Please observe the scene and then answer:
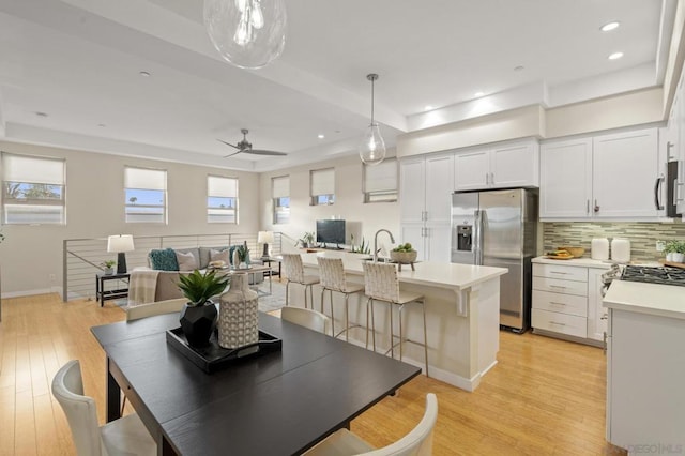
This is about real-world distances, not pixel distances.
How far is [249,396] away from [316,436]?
307 millimetres

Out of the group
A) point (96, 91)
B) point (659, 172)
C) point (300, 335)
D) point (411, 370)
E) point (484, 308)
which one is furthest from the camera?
point (96, 91)

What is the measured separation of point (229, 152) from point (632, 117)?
23.3ft

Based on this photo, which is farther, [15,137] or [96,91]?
[15,137]

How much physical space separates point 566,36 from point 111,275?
6780 mm

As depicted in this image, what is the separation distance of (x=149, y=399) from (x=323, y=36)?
2.96 metres

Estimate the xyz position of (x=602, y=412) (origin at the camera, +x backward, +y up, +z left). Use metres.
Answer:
(-2.37, -1.32, -1.85)

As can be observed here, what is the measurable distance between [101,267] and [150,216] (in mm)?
1509

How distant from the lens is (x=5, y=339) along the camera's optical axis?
3.81m

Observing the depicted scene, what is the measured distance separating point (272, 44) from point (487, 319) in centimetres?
270

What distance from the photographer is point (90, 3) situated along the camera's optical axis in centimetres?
218

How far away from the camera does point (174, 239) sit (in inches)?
305

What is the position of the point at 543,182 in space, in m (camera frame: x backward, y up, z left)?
(-4.14, 0.57, -2.51)

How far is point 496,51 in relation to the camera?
10.4ft

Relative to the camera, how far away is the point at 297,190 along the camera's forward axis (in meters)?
8.13

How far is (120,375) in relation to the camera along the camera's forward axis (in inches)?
51.8

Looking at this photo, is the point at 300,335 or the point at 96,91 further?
the point at 96,91

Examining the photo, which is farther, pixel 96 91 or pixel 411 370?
pixel 96 91

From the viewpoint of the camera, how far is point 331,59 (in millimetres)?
3330

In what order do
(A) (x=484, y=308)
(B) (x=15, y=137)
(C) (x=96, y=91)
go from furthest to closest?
(B) (x=15, y=137)
(C) (x=96, y=91)
(A) (x=484, y=308)

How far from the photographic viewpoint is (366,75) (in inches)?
145

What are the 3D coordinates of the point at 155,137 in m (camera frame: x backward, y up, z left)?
(-6.29, 1.72, 3.54)

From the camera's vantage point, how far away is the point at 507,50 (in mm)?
3166
